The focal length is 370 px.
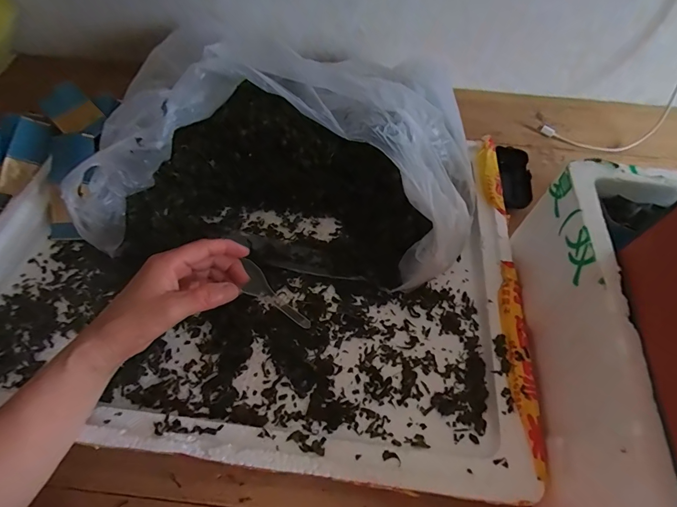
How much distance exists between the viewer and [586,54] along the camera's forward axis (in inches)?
24.12

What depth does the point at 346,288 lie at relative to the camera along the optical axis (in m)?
0.43

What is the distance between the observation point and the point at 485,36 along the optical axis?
1.993 feet

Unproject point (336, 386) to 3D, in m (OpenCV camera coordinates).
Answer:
(-0.002, 0.133, 0.372)

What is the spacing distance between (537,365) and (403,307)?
5.62 inches

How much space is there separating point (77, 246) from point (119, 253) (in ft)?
0.18

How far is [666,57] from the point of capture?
0.59m

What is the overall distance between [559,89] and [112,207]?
2.413ft

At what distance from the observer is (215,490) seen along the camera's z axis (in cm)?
34.1

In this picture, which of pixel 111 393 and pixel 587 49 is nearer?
pixel 111 393

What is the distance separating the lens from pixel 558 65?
630 millimetres

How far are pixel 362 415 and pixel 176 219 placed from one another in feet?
1.02

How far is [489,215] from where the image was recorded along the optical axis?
466 millimetres

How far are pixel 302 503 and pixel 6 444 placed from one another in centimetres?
23.5

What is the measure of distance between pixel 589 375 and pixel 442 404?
0.439 ft

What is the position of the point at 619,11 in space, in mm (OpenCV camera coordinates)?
(423, -365, 557)

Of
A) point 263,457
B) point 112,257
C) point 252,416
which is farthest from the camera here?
point 112,257

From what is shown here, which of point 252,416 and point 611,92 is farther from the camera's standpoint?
point 611,92

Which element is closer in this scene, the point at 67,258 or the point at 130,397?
the point at 130,397

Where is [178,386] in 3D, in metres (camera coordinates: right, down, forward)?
(-0.158, 0.131, 0.366)

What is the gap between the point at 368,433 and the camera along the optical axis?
1.151 feet

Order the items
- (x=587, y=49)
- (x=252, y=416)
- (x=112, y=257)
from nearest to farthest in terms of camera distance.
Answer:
(x=252, y=416) < (x=112, y=257) < (x=587, y=49)

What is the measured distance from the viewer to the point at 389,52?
64.2 centimetres
